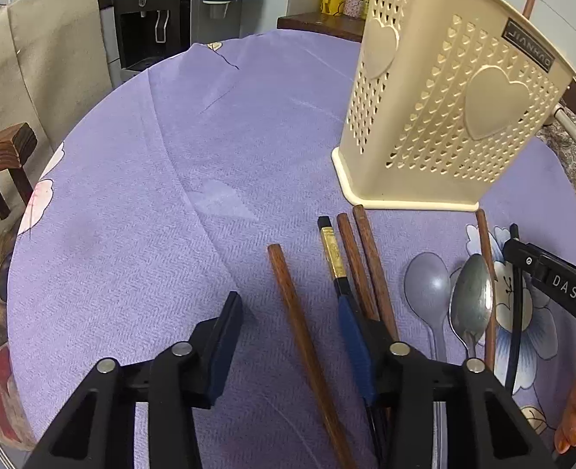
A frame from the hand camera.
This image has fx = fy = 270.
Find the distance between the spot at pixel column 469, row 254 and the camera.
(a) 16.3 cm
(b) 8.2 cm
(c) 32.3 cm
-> a
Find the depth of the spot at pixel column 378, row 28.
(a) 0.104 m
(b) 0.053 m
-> a
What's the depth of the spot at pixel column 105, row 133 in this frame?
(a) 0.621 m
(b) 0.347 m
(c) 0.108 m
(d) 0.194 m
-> d
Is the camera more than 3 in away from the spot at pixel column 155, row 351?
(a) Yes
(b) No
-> a
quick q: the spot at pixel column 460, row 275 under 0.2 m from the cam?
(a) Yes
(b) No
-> a
